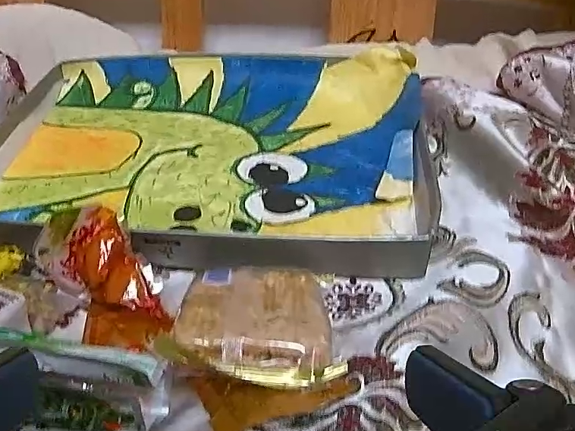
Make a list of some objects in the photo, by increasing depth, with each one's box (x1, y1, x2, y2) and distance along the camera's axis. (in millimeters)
1. yellow snack packet: [152, 336, 349, 390], 232 mm
2. packaged bread: [154, 268, 347, 389], 262 mm
3. red snack bag: [35, 206, 168, 320], 324 mm

